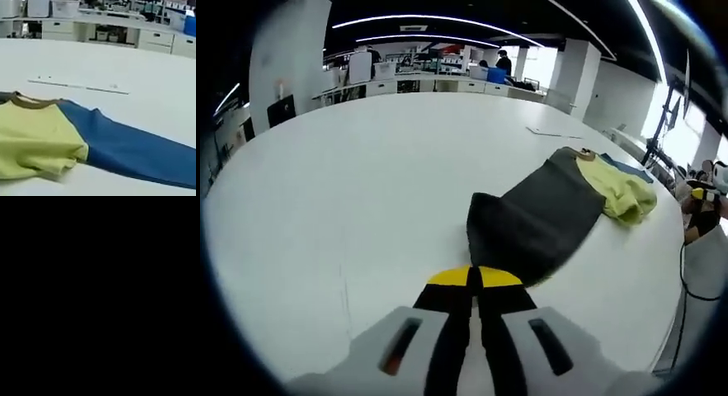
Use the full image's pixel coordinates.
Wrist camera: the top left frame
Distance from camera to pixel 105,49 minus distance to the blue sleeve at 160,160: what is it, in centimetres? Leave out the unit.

69.8

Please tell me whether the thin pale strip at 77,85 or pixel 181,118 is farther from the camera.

thin pale strip at 77,85

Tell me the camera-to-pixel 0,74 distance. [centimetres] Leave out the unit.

63.6

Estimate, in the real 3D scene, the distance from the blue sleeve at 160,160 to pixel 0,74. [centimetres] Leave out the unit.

55.7

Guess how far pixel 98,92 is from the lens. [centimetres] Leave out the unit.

56.6

